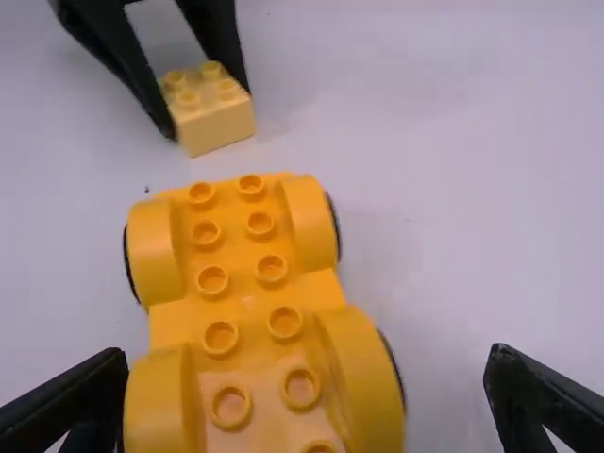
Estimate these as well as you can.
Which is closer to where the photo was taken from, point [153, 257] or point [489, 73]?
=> Point [153, 257].
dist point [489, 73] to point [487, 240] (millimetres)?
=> 122 millimeters.
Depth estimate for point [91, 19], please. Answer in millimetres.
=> 129 millimeters.
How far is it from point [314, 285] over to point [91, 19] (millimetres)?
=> 122 millimeters.
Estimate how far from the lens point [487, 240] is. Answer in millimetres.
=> 137 millimeters.
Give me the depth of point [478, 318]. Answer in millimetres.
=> 118 millimeters.
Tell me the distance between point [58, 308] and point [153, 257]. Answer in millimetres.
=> 49 millimeters.
